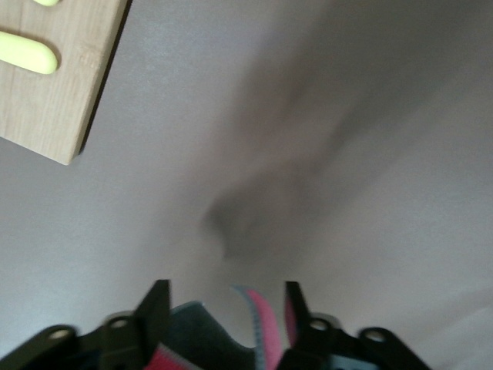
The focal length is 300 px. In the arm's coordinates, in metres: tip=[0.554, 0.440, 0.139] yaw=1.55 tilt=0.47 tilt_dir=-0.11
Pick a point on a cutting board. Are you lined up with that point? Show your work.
Cutting board: pixel (47, 109)
Going straight down, the gripper lands at: (242, 167)
Offset right in the picture: about -0.154 m
Offset up in the picture: about 0.061 m
Picture right, in the arm's axes = (cos(yaw), sin(yaw)) = (cos(1.55), sin(1.55)) = (0.021, 1.000)
Picture up, in the arm's axes = (-sin(yaw), cos(yaw)) = (-1.000, 0.021)
Move = offset right * picture right + offset up * picture up = -0.154 * (0.021, 1.000) + 0.061 * (-1.000, 0.021) = (-0.064, -0.153) m
New position = tip + move = (0.554, 0.440) + (-0.064, -0.153) = (0.490, 0.287) m
Length of the move = sqrt((-0.064)^2 + (-0.153)^2) = 0.166 m
Lined up (within 0.02 m)? 0.166 >= 0.02, so no
